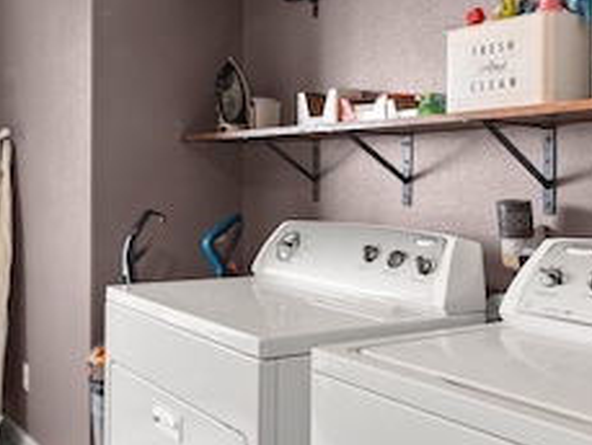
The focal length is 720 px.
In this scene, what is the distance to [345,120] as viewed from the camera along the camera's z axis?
6.55 ft

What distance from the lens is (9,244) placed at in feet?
10.2

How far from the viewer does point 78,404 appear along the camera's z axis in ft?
8.47

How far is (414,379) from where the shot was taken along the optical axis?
1140 millimetres

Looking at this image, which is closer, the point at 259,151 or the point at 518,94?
the point at 518,94

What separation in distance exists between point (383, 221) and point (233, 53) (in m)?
0.95

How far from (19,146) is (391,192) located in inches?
69.1

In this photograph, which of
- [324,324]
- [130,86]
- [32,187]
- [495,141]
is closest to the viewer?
[324,324]

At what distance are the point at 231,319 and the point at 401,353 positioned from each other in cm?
42

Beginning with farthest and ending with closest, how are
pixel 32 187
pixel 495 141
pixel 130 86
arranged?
1. pixel 32 187
2. pixel 130 86
3. pixel 495 141

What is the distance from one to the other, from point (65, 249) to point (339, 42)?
4.08 ft

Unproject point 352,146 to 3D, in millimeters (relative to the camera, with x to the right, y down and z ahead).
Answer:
(157, -242, 2338)

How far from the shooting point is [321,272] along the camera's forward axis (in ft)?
6.70

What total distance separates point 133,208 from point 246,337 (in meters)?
1.24

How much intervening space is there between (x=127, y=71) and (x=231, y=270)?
0.79 metres

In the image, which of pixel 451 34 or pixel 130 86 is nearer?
pixel 451 34

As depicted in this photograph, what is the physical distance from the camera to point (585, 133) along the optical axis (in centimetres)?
180

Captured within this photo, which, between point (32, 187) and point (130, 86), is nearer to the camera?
point (130, 86)

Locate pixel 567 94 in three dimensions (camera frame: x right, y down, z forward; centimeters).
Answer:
(53, -27, 161)

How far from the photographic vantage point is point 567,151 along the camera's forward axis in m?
1.83

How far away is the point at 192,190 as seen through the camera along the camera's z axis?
267cm

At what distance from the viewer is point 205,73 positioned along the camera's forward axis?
2.67m

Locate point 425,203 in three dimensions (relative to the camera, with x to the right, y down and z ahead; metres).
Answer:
(0.34, -0.06, 2.14)
